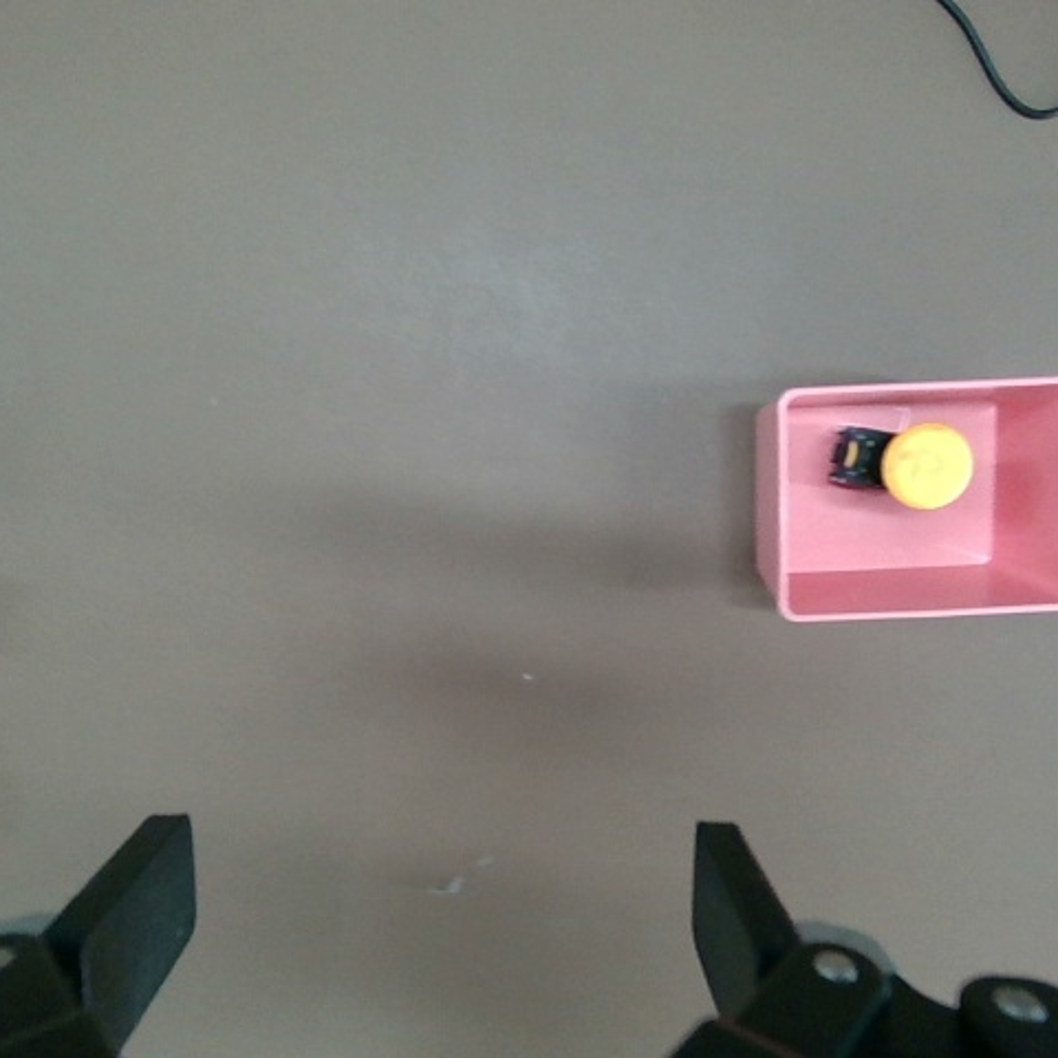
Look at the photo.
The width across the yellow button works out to 4.0 centimeters.
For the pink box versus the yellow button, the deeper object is the pink box.
